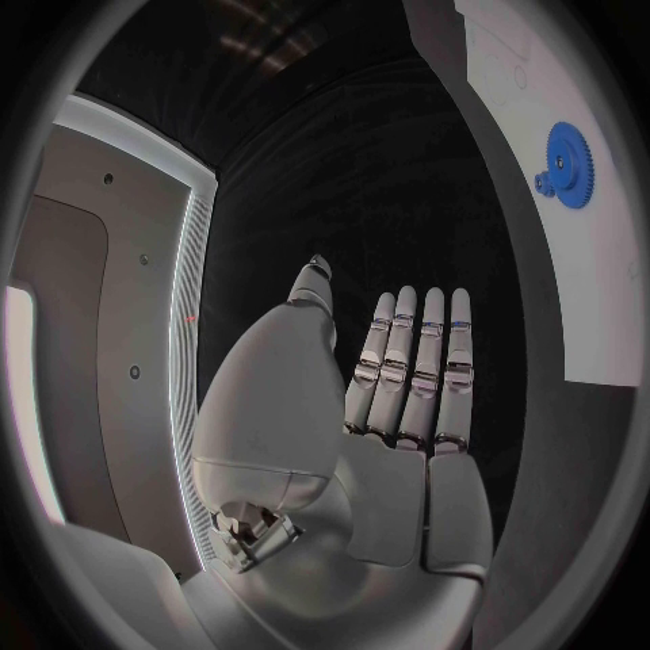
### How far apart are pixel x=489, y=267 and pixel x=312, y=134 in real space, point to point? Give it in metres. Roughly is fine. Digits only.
0.82

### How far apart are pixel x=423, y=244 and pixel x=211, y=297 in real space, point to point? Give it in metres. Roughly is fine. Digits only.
1.07

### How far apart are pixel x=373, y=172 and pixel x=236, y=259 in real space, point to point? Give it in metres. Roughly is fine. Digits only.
0.71

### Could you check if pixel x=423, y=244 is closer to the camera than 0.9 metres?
Yes.

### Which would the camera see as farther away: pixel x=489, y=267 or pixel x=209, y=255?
pixel x=209, y=255

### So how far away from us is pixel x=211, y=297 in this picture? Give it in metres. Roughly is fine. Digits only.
0.96

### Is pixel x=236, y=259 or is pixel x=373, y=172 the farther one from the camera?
pixel x=236, y=259

